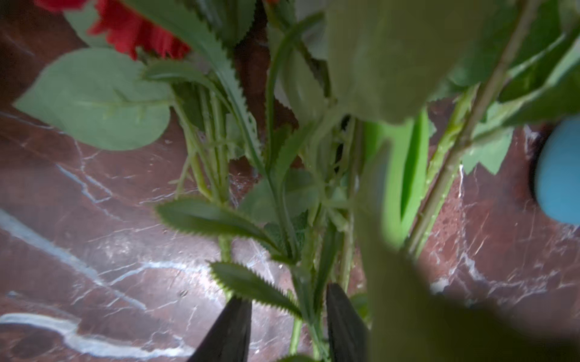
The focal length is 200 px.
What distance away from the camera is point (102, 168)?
0.101 metres

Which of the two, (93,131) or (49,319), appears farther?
(49,319)

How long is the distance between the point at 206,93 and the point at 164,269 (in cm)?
9.6

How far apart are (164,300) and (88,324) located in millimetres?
38

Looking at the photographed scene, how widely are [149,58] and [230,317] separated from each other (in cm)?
9.0

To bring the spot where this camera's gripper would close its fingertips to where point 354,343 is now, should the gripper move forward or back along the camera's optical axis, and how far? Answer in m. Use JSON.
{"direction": "back", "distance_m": 0.035}

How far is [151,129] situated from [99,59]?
0.080 ft

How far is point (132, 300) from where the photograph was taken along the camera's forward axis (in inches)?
4.54

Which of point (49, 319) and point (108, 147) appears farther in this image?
point (49, 319)

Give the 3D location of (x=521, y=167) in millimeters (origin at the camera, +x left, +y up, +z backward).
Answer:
(-213, 11, -185)

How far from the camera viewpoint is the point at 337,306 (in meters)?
0.077

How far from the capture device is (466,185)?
170 millimetres

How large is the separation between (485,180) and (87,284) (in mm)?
291

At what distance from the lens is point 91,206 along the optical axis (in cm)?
10.2

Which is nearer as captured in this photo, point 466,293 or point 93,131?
point 93,131

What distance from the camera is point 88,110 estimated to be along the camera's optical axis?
0.228ft

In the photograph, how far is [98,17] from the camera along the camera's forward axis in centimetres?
6.5

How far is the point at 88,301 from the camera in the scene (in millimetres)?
110

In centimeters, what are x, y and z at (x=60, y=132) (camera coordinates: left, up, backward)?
(10.6, 2.1, -9.4)

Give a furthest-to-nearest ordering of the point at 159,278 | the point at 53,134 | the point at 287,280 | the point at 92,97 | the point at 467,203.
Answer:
the point at 467,203 > the point at 287,280 > the point at 159,278 > the point at 53,134 > the point at 92,97

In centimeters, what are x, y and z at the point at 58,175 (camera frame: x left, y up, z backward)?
(11.0, 0.2, -9.7)

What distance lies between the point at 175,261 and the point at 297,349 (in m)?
0.109

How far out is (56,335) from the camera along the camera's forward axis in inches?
4.26

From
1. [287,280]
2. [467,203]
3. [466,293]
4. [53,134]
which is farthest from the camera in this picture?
[466,293]

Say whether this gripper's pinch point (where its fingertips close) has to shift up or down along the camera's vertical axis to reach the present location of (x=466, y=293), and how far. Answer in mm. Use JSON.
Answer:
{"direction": "down", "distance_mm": 53}

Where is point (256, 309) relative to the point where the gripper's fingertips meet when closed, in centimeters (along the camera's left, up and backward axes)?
(2.2, -3.2, -4.3)

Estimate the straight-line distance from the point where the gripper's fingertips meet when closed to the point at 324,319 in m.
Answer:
0.036
